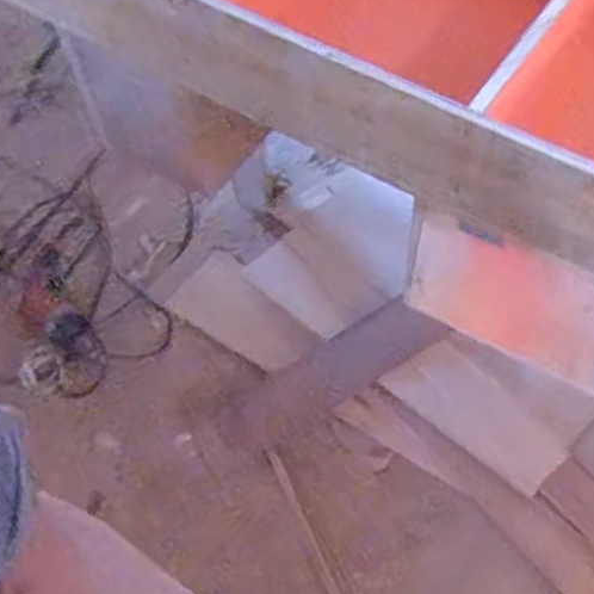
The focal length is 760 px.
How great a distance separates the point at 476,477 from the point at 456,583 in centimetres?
20.8

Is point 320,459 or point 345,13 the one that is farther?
point 320,459

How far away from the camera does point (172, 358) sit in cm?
177.1

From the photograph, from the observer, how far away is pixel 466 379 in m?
1.54

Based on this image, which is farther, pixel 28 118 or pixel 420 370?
pixel 28 118

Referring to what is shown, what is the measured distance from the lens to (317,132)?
871 millimetres

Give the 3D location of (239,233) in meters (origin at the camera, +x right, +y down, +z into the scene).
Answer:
(-0.134, -0.157, 1.904)

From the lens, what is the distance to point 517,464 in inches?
59.27

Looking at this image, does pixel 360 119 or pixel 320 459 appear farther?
pixel 320 459

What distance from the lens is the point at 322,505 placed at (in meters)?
1.60

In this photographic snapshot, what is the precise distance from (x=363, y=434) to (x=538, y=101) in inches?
37.08

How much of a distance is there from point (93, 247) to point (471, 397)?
37.46 inches

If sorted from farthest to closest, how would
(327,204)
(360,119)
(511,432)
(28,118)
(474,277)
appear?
(28,118)
(327,204)
(511,432)
(474,277)
(360,119)

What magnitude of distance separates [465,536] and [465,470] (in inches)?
5.16

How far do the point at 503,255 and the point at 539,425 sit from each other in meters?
0.73

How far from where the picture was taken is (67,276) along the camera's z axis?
1897 millimetres

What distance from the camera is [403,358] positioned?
1.58 meters

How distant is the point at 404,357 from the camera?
1.58 m

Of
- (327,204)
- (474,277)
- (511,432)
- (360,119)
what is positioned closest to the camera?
(360,119)

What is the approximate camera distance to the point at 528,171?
0.72 metres

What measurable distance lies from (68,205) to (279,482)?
2.792ft

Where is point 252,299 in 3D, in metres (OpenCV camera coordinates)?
(-0.105, 0.007, 1.971)

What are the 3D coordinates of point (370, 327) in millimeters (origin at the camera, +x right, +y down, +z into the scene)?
(157, 63, 1592)
